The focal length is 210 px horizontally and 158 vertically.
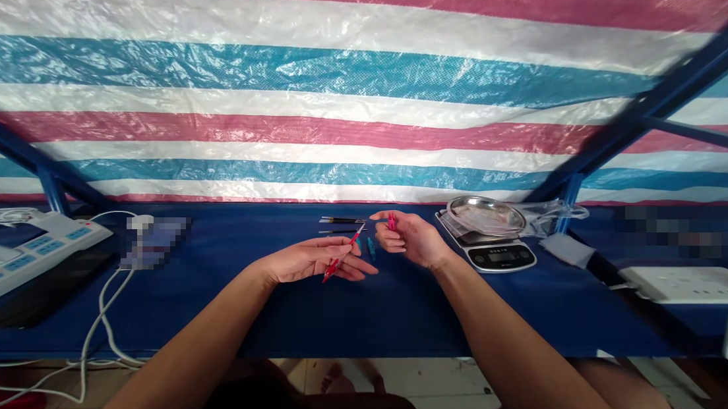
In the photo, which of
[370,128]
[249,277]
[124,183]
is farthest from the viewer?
[124,183]

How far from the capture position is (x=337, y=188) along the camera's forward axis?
53.9 centimetres

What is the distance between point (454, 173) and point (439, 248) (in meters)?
0.292

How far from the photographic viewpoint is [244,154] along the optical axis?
18.13 inches

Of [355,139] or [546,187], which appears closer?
[355,139]

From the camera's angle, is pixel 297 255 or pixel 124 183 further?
pixel 124 183

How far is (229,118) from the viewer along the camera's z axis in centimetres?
39.9

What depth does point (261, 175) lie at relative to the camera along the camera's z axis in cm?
50.2

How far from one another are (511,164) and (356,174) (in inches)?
13.59

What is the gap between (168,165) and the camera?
454mm

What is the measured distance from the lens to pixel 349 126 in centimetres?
41.6

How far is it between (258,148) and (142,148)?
0.823 feet

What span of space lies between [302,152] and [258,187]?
0.179 m

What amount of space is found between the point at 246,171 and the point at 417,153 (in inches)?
16.33

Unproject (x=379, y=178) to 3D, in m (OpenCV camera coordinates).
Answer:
(0.038, -0.089, 0.533)

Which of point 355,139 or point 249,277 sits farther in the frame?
point 355,139

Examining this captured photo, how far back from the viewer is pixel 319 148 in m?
0.464

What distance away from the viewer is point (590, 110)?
1.319 ft

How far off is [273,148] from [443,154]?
387mm

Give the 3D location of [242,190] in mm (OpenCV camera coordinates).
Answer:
(-324, -48, 522)

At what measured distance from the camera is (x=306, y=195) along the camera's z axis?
54.2cm

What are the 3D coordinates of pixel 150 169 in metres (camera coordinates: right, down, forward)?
(-0.512, -0.112, 0.450)

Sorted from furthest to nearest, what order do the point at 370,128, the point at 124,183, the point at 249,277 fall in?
the point at 124,183 > the point at 370,128 > the point at 249,277
